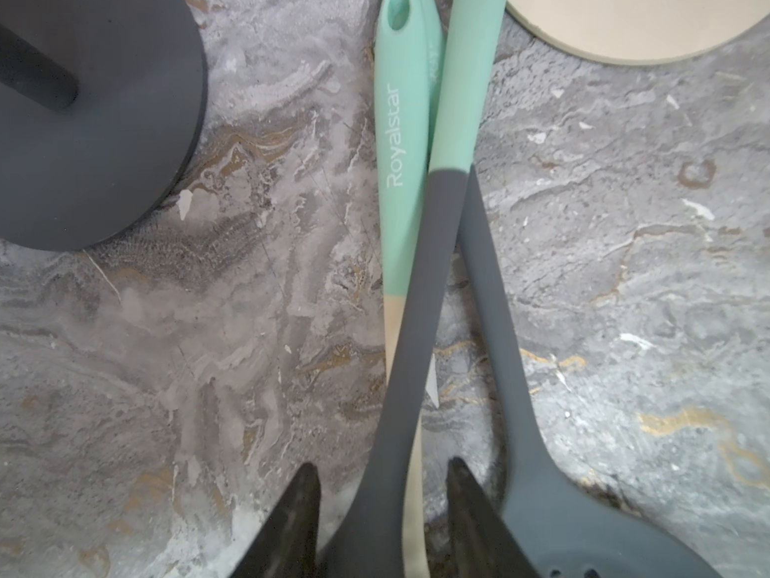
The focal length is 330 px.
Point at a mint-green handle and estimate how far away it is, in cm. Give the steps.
Location: (476, 7)
Endpoints: (443, 71), (489, 80)
Span in the image = √((489 − 443)² + (80 − 71)²) = 47 px
Actual span ≈ 1.5 cm
Depth = focal length × actual span / span in the image = 330 × 1.5 / 47 = 10.5 cm
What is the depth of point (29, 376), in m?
0.155
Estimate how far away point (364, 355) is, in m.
0.141
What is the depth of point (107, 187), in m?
0.150
